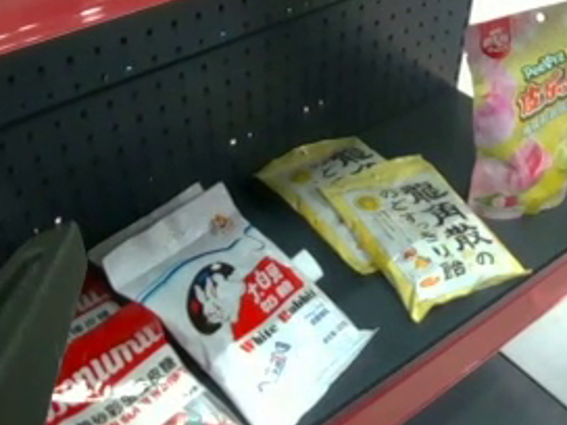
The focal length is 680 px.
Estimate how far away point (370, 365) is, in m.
0.58
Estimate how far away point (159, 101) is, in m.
0.62
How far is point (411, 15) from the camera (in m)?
0.77
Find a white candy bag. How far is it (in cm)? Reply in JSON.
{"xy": [253, 319], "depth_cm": 56.5}
